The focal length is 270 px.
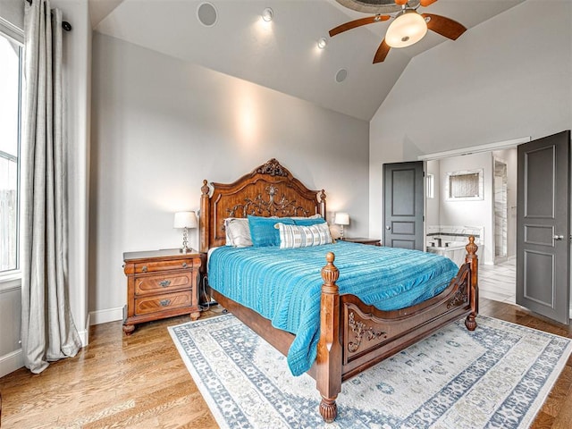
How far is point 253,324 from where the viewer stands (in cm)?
237

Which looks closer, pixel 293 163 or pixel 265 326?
pixel 265 326

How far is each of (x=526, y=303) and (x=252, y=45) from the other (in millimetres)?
4964

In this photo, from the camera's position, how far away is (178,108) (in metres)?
3.52

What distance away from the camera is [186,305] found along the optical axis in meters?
3.04

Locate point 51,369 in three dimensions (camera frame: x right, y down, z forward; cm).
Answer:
(-186, 123, 211)

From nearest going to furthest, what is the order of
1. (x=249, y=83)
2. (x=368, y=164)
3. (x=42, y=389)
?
(x=42, y=389)
(x=249, y=83)
(x=368, y=164)

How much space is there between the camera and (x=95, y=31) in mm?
3035

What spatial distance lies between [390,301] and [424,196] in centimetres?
344

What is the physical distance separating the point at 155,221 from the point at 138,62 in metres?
1.96

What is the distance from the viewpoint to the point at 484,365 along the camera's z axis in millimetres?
2176

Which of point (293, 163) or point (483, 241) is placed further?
point (483, 241)

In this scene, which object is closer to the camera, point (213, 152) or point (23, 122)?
point (23, 122)

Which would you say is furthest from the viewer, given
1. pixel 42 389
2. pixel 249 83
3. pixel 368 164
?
pixel 368 164

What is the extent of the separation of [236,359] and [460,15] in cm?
527

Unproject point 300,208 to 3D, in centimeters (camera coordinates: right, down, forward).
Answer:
(25, -10, 456)

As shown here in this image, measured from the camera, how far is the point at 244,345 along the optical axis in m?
2.50

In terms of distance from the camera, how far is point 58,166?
7.34 feet

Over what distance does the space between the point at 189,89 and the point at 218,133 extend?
659mm

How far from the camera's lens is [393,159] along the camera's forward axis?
17.5 feet

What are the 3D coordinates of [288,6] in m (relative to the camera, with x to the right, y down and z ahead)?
(0.03, -2.58, 3.32)

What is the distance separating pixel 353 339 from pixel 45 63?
316cm

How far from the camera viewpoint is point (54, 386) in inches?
75.0
